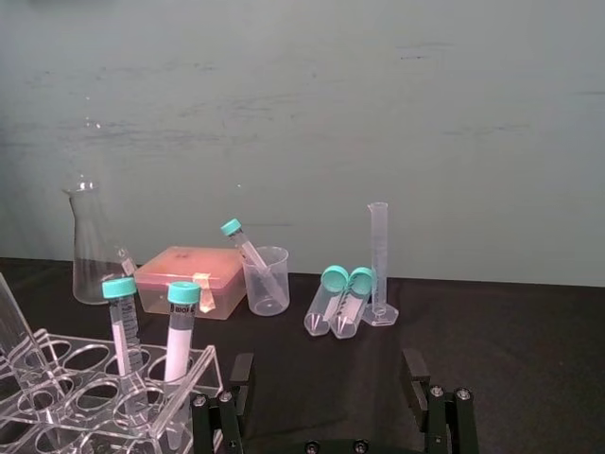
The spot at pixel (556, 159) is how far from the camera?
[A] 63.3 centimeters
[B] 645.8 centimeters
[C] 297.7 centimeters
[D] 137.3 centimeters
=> A
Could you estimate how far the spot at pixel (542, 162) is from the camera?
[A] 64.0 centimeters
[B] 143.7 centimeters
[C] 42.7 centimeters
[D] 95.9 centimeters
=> A
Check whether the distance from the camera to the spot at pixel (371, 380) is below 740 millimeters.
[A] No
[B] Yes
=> B
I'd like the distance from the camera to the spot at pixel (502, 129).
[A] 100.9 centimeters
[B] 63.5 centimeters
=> B
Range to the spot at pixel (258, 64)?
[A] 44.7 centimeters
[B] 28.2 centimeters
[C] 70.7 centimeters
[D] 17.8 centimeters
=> C
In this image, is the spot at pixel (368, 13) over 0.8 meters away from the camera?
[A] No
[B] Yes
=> A
